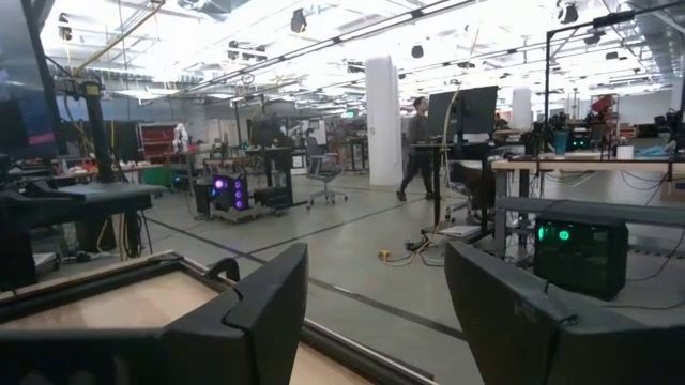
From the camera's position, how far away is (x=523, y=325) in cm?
6.7

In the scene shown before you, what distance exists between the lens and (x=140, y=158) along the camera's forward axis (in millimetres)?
5022

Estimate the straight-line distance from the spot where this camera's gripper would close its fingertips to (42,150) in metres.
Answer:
1.04

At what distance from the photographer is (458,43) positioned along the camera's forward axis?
16.328ft

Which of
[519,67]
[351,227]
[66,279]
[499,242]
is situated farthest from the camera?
[519,67]

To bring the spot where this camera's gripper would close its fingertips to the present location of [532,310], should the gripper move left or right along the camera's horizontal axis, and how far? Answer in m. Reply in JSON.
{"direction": "right", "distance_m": 0.025}

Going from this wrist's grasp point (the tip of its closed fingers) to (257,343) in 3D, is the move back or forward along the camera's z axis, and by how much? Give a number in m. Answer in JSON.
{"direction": "back", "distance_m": 0.046}

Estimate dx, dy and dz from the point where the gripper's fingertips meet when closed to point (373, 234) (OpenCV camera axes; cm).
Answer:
(29.8, 40.4, 355.4)

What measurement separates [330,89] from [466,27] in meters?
2.25

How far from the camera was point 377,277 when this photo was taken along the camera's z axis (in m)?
2.64

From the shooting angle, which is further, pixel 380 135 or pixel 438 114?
pixel 380 135

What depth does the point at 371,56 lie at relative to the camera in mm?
5258

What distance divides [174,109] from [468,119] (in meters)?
4.38

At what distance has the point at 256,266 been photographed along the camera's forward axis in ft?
9.82

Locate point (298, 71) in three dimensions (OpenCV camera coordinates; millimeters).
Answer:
(-739, -2004, 5643)

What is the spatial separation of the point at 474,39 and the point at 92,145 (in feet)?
15.64

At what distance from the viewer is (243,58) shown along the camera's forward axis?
5.47 metres

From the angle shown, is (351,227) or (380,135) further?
(380,135)

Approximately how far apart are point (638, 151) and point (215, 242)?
3.70 m

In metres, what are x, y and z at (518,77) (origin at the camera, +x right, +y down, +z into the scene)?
(2.413, -1.614, 4.770)

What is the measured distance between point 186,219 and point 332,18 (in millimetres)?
3619

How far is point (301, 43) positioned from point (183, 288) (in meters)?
5.42

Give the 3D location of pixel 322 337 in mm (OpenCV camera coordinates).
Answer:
(-27, 187, 454)

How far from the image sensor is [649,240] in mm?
2582

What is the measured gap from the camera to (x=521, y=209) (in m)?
2.42

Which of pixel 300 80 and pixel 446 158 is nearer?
pixel 446 158

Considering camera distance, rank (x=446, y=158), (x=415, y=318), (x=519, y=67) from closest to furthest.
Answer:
1. (x=415, y=318)
2. (x=446, y=158)
3. (x=519, y=67)
